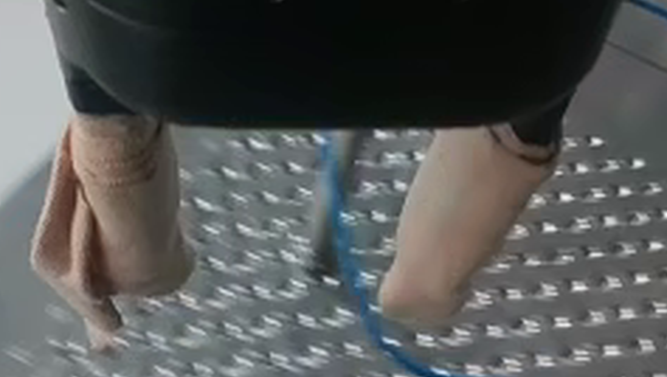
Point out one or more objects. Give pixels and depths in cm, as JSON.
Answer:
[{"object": "thin post", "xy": [327, 206], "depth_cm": 30.6}]

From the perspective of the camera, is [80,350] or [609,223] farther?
[609,223]

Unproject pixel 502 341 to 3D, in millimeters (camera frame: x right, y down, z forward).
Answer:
(63, 58, 330)

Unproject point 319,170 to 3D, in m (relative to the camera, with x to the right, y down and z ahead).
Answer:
(-0.006, -0.008, 0.363)

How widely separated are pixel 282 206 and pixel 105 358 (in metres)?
0.10

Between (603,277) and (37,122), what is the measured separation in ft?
0.79

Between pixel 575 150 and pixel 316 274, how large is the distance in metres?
0.14

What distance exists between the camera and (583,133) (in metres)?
0.41

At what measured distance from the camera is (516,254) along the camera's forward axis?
1.169 ft

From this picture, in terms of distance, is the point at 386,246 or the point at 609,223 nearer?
the point at 386,246

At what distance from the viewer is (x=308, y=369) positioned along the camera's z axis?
0.31 meters

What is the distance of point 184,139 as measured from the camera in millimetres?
359

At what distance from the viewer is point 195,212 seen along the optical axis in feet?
1.11

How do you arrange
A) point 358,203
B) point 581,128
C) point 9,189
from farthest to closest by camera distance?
point 581,128, point 358,203, point 9,189

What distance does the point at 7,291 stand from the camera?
0.989 ft

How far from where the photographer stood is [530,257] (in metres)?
0.36

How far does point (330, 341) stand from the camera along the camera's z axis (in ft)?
1.04

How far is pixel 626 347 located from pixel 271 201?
148 mm
